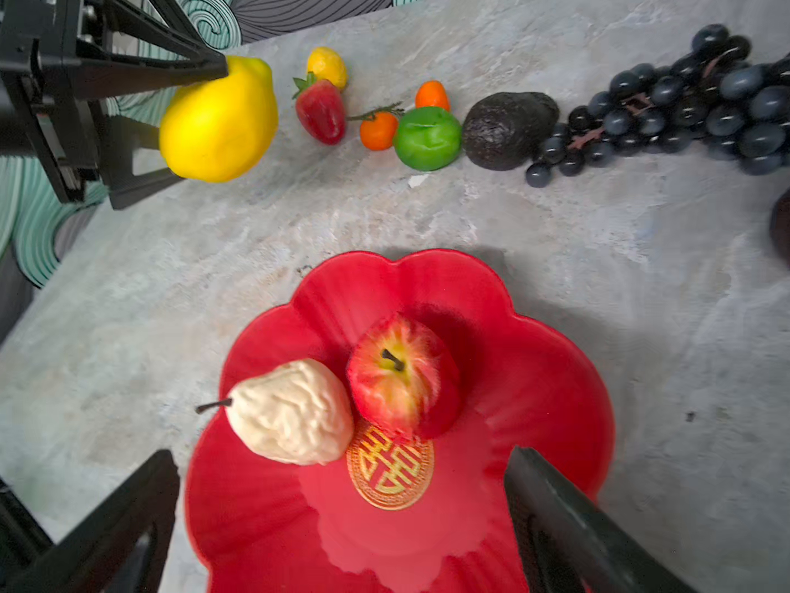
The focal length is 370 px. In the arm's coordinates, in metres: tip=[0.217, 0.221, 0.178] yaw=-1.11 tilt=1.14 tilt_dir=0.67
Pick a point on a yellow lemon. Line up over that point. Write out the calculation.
Yellow lemon: pixel (220, 117)
Spot straight below the gripper: (452, 510)
Error right in the picture ≈ -0.081 m
Error up in the picture ≈ 0.188 m
Picture right, in the arm's axes = (cos(yaw), sin(yaw)) = (cos(-1.11), sin(-1.11)) = (0.445, -0.896)
Picture up, in the arm's axes = (-sin(yaw), cos(yaw)) = (0.896, 0.445)
Move = error right × picture right + error up × picture up = -0.081 × (0.445, -0.896) + 0.188 × (0.896, 0.445) = (0.132, 0.156) m
Goal = tip + move = (0.217, 0.221) + (0.132, 0.156) = (0.349, 0.377) m
Length of the move = √(0.132² + 0.156²) = 0.204 m
Lined up to begin with (within 0.02 m)? 0.204 ≥ 0.02, so no
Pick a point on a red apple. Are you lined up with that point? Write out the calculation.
Red apple: pixel (401, 365)
Spot straight below the gripper: (452, 510)
Error right in the picture ≈ -0.007 m
Error up in the picture ≈ 0.062 m
Picture right, in the arm's axes = (cos(yaw), sin(yaw)) = (cos(-1.11), sin(-1.11)) = (0.445, -0.896)
Picture up, in the arm's axes = (-sin(yaw), cos(yaw)) = (0.896, 0.445)
Move = error right × picture right + error up × picture up = -0.007 × (0.445, -0.896) + 0.062 × (0.896, 0.445) = (0.052, 0.034) m
Goal = tip + move = (0.217, 0.221) + (0.052, 0.034) = (0.269, 0.255) m
Length of the move = √(0.052² + 0.034²) = 0.062 m
Lined up (within 0.02 m)? 0.062 ≥ 0.02, so no
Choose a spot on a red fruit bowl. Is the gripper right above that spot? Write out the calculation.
Red fruit bowl: pixel (286, 529)
Spot straight below the gripper: (452, 510)
Error right in the picture ≈ -0.109 m
Error up in the picture ≈ -0.007 m
Picture right, in the arm's axes = (cos(yaw), sin(yaw)) = (cos(-1.11), sin(-1.11)) = (0.445, -0.896)
Picture up, in the arm's axes = (-sin(yaw), cos(yaw)) = (0.896, 0.445)
Move = error right × picture right + error up × picture up = -0.109 × (0.445, -0.896) + (-0.007) × (0.896, 0.445) = (-0.055, 0.095) m
Goal = tip + move = (0.217, 0.221) + (-0.055, 0.095) = (0.162, 0.316) m
Length of the move = √((-0.055)² + 0.095²) = 0.110 m
Lined up (within 0.02 m)? 0.110 ≥ 0.02, so no
